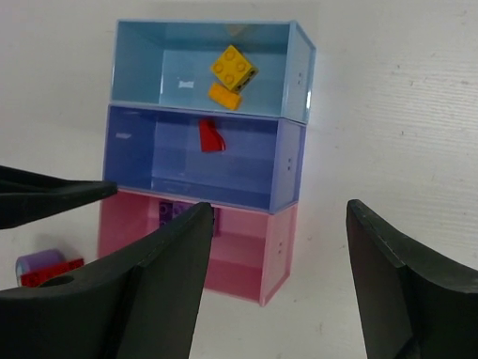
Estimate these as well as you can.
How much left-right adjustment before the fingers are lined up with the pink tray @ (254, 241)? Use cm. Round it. 3 centimeters to the left, roughly.
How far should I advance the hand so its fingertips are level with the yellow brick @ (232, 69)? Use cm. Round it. 21 centimeters more.
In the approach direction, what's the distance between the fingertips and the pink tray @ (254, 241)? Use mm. I'd say 93 millimeters.
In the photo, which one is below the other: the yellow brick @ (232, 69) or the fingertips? The fingertips appear below the yellow brick @ (232, 69) in the photo.
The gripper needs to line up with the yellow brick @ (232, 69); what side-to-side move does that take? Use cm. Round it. About 5 centimeters to the left.
